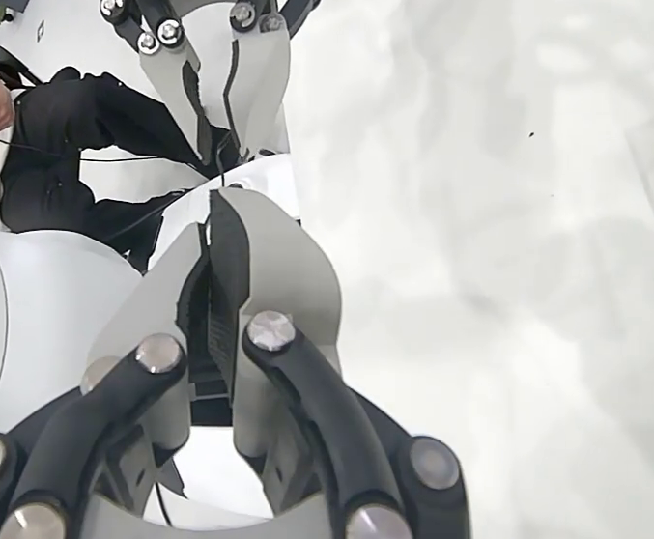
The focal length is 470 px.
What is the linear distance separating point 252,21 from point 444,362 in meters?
0.204

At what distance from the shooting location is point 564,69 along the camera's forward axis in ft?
0.770

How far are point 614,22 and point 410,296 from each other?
0.556 feet

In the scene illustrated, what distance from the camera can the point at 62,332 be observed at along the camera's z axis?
388 mm

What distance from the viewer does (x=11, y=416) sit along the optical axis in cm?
36.6

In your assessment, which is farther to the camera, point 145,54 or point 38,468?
point 145,54

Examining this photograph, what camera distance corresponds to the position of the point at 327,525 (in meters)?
0.066

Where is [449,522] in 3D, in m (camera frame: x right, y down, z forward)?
(0.016, 0.035, 0.072)

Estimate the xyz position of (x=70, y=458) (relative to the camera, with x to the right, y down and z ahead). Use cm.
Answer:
(-3.6, 2.7, 6.3)

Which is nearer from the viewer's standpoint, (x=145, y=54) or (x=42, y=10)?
(x=145, y=54)

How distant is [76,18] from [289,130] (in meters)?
2.359

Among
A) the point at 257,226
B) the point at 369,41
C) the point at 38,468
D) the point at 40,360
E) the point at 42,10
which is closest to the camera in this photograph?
the point at 38,468

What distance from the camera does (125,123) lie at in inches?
33.26

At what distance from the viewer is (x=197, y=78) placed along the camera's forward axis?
6.59 inches

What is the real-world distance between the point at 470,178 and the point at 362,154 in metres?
0.073

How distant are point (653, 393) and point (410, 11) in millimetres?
231

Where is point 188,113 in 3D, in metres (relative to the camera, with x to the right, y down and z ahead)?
(-0.051, -0.056, 0.164)

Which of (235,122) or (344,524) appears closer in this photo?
(344,524)

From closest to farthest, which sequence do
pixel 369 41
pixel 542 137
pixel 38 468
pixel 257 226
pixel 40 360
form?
1. pixel 38 468
2. pixel 257 226
3. pixel 542 137
4. pixel 369 41
5. pixel 40 360

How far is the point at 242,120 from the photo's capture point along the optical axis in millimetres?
155

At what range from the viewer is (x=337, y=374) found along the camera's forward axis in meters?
0.082

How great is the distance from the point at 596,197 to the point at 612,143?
2.5cm

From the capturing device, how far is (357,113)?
0.310m
